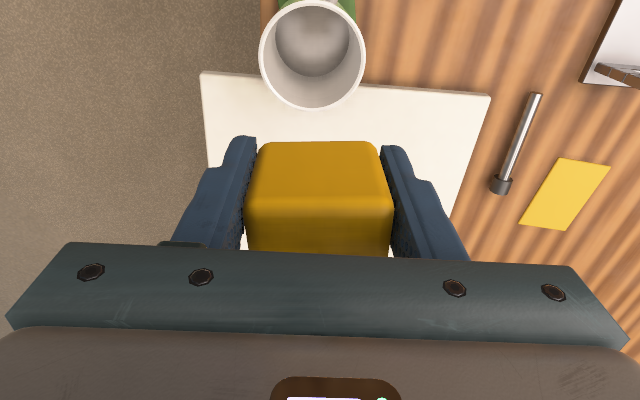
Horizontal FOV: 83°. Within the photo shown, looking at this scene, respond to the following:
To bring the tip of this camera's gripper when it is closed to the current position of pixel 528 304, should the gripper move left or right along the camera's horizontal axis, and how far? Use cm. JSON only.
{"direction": "right", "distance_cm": 4.2}

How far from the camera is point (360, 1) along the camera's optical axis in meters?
0.372

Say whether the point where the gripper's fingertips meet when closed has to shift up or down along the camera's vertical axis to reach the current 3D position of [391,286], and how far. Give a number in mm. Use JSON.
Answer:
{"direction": "down", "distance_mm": 35}

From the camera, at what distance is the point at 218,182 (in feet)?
0.399

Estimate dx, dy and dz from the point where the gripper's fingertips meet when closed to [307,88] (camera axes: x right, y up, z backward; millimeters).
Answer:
(-12, 96, -208)

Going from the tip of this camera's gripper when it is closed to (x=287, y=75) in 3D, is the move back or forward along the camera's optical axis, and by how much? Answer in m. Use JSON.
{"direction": "forward", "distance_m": 0.212}

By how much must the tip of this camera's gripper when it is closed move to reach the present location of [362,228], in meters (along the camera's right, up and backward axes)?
(0.015, -0.027, 0.042)

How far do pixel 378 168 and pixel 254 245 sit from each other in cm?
5.4

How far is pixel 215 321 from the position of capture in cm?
6.3

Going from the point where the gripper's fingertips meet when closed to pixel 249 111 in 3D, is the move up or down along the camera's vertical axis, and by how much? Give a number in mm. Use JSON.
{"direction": "up", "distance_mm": 84}

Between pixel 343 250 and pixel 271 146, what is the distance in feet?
0.179

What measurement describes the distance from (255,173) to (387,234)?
5.3 cm

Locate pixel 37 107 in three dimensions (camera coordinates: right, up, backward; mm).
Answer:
(-928, 304, -1192)

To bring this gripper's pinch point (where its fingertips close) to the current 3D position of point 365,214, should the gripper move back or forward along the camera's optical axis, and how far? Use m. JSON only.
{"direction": "back", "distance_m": 0.044}

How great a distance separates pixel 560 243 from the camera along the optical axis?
1.843 feet

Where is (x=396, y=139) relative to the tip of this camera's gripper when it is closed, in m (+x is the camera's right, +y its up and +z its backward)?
(0.094, 0.055, -0.277)

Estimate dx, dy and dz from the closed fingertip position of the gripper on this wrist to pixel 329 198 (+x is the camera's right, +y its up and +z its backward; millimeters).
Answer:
(4, -17, 43)

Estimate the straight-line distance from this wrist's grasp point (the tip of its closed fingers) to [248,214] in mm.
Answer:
54

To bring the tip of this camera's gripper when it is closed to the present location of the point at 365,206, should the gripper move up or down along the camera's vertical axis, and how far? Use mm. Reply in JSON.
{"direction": "down", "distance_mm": 20}

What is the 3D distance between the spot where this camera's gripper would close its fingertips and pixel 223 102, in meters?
0.286
